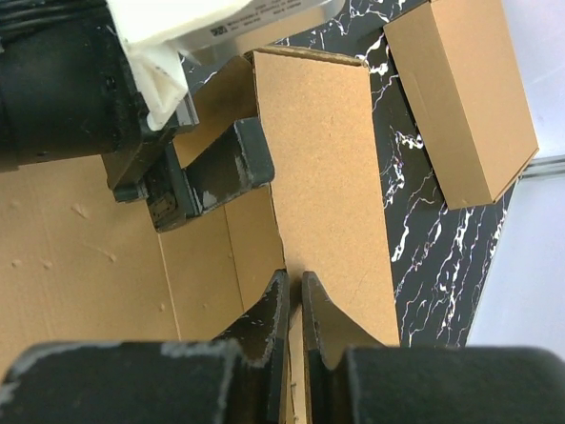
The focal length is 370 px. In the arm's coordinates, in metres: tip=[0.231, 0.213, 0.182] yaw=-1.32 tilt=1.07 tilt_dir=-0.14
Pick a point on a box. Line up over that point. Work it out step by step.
Box: pixel (451, 47)
Spot straight below the gripper: (169, 271)
Offset right in the image: about 0.299 m
Offset up in the image: about 0.256 m
Image right, in the arm's axes = (cos(yaw), sin(yaw)) = (cos(-1.32), sin(-1.32)) = (0.248, -0.969)
Image up, in the arm's axes = (-sin(yaw), cos(yaw)) = (0.969, 0.248)
Move = offset right * image right + offset up * image up = 0.299 * (0.248, -0.969) + 0.256 * (0.969, 0.248) = (0.322, -0.226) m
New position = tip + move = (0.231, 0.213) + (0.322, -0.226) = (0.553, -0.013) m
Length of the move = sqrt(0.322^2 + (-0.226)^2) = 0.393 m
Lined up to begin with (within 0.02 m)? 0.393 >= 0.02, so no
